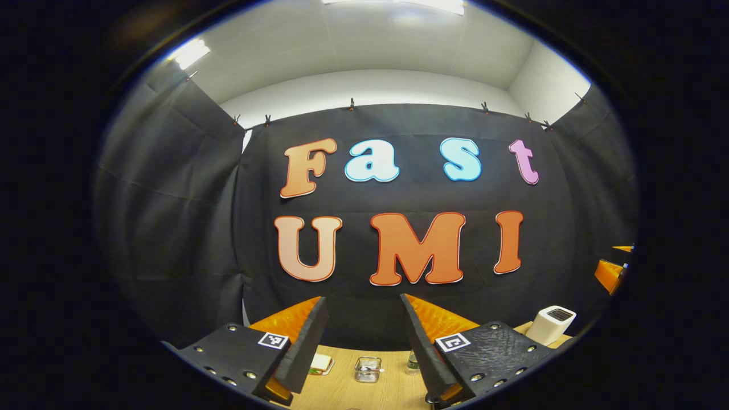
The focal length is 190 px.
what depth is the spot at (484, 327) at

3.3 inches.

